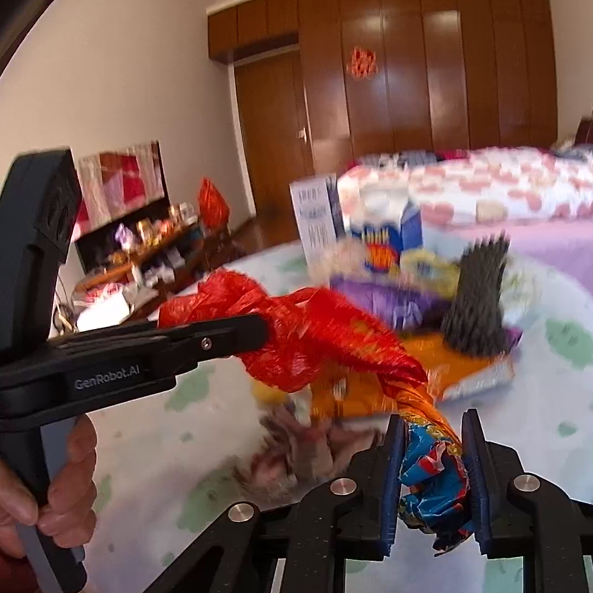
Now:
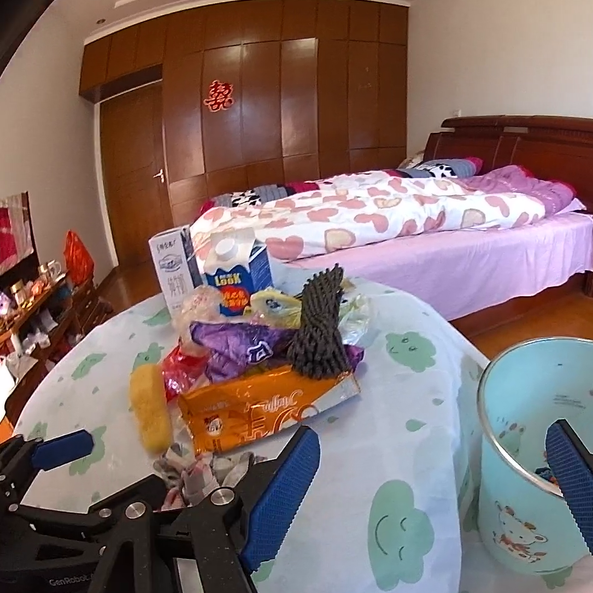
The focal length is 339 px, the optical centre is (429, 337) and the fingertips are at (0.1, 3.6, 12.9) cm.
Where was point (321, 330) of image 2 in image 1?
[483, 303]
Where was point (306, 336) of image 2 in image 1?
[467, 307]
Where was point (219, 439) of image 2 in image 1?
[343, 404]
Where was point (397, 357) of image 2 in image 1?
[555, 348]
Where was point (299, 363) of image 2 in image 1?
[454, 336]
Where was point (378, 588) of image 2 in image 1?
out of view
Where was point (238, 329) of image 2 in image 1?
[384, 289]
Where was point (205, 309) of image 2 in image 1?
[349, 262]
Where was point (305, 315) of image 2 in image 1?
[465, 283]
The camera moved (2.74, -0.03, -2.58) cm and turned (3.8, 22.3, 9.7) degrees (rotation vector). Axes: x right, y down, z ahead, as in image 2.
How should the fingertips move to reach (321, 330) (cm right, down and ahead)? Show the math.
In image 1: (483, 303)
Lens distortion: too large to triangulate
Depth ≈ 24.0 cm
Right of the camera ≈ -7.9 cm
Down from the camera ≈ -0.6 cm
Offset = (right, down, depth) − fingertips = (-7.9, -0.6, 24.0) − (0.1, 3.6, 12.9) = (-8.0, -4.2, 11.1) cm
Between the fingers? no
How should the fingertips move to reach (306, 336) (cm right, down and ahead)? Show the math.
In image 1: (467, 307)
Lens distortion: too large to triangulate
Depth ≈ 23.5 cm
Right of the camera ≈ -8.9 cm
Down from the camera ≈ -0.1 cm
Offset = (right, down, depth) − fingertips = (-8.9, -0.1, 23.5) − (0.1, 3.6, 12.9) = (-9.0, -3.7, 10.6) cm
Between the fingers? no
